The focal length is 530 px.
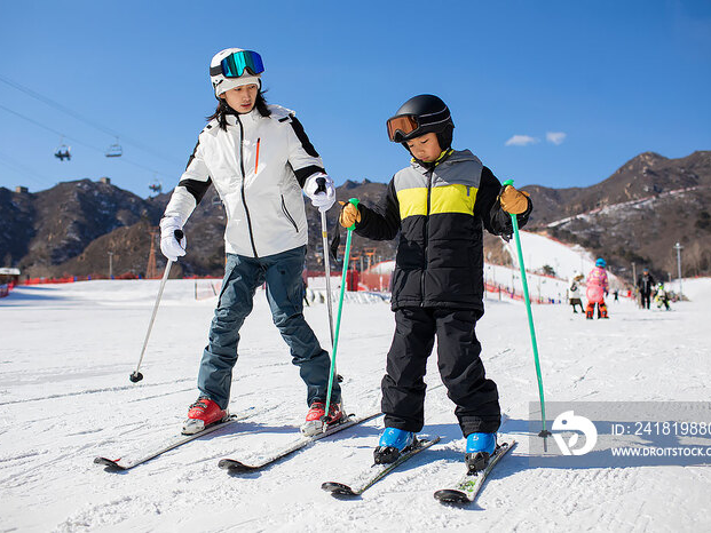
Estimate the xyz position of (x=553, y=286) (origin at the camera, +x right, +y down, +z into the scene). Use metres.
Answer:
(18.32, 1.85, 49.70)

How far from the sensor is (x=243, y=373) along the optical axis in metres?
4.27

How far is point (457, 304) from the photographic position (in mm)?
2166

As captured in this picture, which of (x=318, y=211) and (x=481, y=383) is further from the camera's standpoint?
(x=318, y=211)

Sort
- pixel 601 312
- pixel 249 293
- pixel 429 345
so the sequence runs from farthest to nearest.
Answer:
1. pixel 601 312
2. pixel 249 293
3. pixel 429 345

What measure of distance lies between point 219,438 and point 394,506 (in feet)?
3.48

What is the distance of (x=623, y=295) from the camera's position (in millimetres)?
44285

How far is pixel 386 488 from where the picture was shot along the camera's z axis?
1.81 m

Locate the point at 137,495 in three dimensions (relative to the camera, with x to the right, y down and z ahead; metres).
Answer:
(-0.71, 0.75, 1.73)

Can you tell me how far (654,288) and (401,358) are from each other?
21008 mm

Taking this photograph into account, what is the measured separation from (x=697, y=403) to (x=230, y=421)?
8.45 feet

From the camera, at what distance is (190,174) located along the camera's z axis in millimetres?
2857

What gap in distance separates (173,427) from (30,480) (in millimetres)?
783

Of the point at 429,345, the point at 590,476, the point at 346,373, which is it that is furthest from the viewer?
the point at 346,373

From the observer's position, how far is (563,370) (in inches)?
170

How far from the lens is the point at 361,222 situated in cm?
240

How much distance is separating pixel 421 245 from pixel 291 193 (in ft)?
2.77

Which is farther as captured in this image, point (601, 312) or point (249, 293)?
point (601, 312)

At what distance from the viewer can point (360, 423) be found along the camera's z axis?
8.89 ft

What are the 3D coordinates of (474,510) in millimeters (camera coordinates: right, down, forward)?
(364, 748, 1639)

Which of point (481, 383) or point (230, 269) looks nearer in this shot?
point (481, 383)

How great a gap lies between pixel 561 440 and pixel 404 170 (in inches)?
54.7

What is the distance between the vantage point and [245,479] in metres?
1.89
